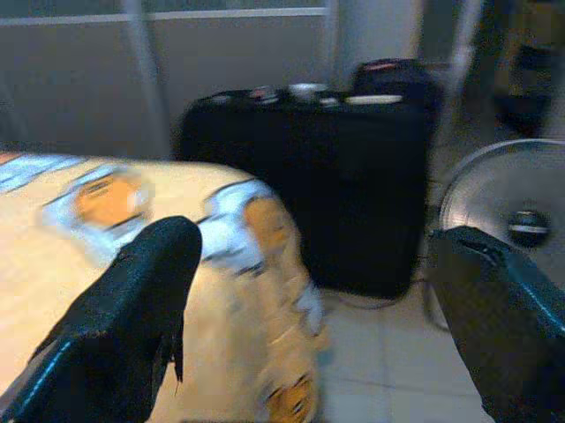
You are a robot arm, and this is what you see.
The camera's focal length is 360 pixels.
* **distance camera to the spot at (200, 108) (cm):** 95.8
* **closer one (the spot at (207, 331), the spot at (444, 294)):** spot at (444, 294)
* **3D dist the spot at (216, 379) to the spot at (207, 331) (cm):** 5.0
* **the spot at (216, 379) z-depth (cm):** 37.3
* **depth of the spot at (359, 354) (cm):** 98.1
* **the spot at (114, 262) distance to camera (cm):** 7.4
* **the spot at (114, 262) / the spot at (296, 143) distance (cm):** 88.2
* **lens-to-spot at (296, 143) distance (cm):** 93.4
